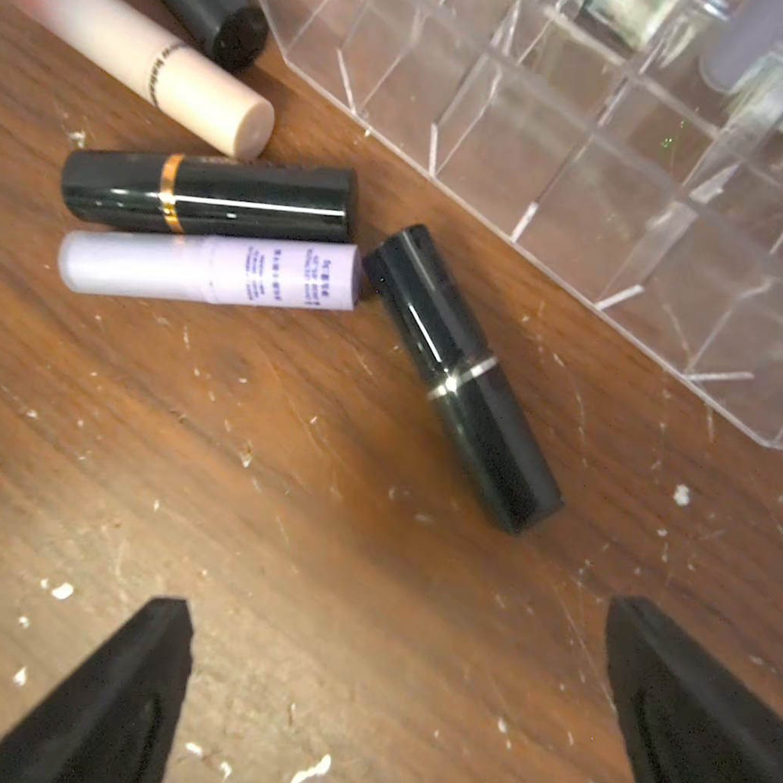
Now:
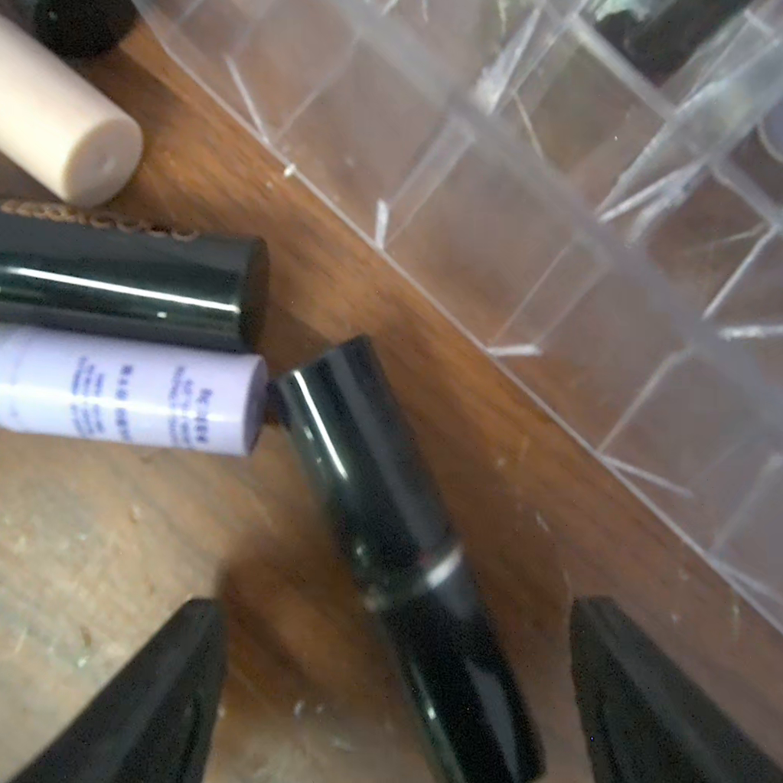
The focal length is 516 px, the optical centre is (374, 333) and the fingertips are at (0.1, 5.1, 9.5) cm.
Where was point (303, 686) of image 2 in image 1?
[393, 477]
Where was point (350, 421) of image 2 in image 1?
[415, 270]
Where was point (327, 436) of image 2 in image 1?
[402, 288]
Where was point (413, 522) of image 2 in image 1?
[458, 334]
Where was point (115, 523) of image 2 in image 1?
[264, 370]
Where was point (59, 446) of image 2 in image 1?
[228, 322]
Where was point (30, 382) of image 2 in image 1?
[220, 264]
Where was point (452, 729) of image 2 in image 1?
[491, 468]
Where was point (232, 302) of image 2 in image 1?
[341, 209]
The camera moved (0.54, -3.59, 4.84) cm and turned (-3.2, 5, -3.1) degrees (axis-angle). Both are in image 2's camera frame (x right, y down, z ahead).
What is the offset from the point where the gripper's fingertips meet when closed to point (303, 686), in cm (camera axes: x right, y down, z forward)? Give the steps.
Match in image 1: (393, 477)
Lens distortion: small
Without the rotation = (393, 477) rotated by (3.2, -5, 3.1) degrees = (341, 446)
Shift in y = 446 - 686 = -240 px
Pixels from centre = 446 - 333 = 113 px
Depth = (focal length * move down - pixels from centre * move ahead) / shift = (516 * (-3.59) - 113 * 4.84) / (-240) = (-1852.44 - 546.92) / (-240) = -2399.36 / (-240) = 10.0 cm
Right of the camera: about -1.4 cm
Down from the camera: about 6.4 cm
Offset = (right, down, depth) - fingertips = (-1.4, 6.4, 10.0) - (0.1, 5.1, 9.5) = (-1.5, 1.3, 0.5) cm
Between the fingers? maybe
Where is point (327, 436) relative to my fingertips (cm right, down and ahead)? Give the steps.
Match in image 1: (402, 288)
Lens distortion: small
Without the rotation = (402, 288) rotated by (3.2, -5, 3.1) degrees = (360, 259)
Shift in y = 259 - 436 = -177 px
Pixels from centre = 259 - 333 = -74 px
Depth = (focal length * move down - pixels from centre * move ahead) / shift = (516 * (-3.59) - (-74) * 4.84) / (-177) = (-1852.44 - (-358.16)) / (-177) = -1494.28 / (-177) = 8.4 cm
Right of the camera = (x - centre x) * depth / focal length = (327 - 374) * 8.4 / 516 = -0.8 cm
Down from the camera = (y - centre y) * depth / focal length = (436 - 333) * 8.4 / 516 = 1.7 cm
Offset = (right, down, depth) - fingertips = (-0.8, 1.7, 8.4) - (0.1, 5.1, 9.5) = (-0.9, -3.4, -1.1) cm
Between the fingers? no
